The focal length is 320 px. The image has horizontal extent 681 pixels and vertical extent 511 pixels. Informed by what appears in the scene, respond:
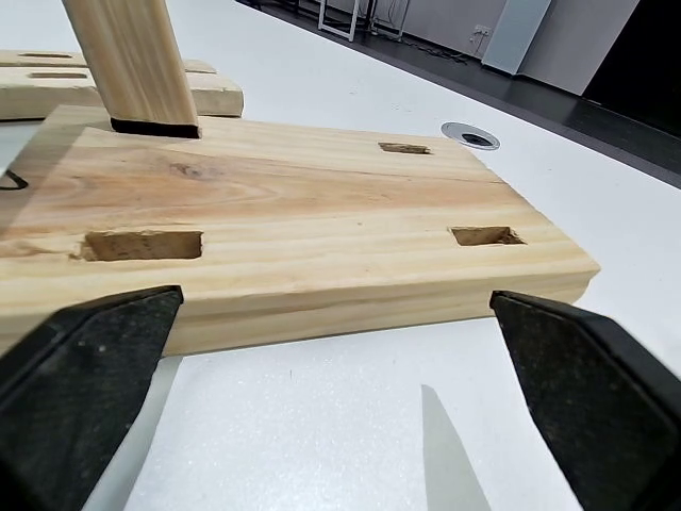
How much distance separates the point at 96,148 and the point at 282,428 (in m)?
0.14

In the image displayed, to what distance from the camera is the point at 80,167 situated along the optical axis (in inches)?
4.85

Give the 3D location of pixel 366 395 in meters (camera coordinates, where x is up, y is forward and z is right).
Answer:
(-0.042, 0.110, 0.009)

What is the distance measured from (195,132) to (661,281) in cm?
28.2

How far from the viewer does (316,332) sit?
12.1 cm

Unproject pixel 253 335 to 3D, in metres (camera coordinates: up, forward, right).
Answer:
(-0.022, 0.113, -0.030)

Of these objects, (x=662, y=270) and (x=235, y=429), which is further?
(x=662, y=270)

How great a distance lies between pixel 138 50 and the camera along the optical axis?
0.415ft

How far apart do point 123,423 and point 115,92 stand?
0.14 metres

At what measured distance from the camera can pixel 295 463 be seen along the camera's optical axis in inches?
3.64

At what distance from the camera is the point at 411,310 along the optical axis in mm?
127

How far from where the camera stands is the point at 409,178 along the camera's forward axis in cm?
17.1

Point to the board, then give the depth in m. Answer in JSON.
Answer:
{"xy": [298, 234], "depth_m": 0.120}

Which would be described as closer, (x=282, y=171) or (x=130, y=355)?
(x=130, y=355)

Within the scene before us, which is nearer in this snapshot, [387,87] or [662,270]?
[662,270]

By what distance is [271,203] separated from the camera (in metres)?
0.13

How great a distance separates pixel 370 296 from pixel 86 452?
8.4 cm

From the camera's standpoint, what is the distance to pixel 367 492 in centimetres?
9.1
